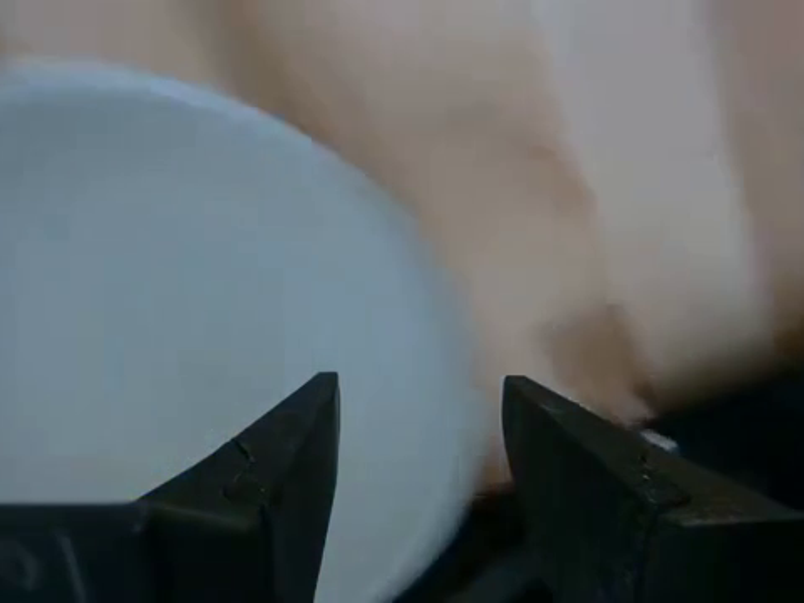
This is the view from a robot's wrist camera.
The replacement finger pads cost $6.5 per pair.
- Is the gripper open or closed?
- It's open.
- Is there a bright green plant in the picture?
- No, there isn't.
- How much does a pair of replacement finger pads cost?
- $6.5
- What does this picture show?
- A blurry close-up of a large, pale round object, possibly a plate or bowl, on a light brown surface, with two dark gripper fingers at the bottom.
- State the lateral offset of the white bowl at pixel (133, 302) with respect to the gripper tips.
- left 9.5 cm
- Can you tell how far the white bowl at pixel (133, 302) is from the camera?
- 19.0 cm
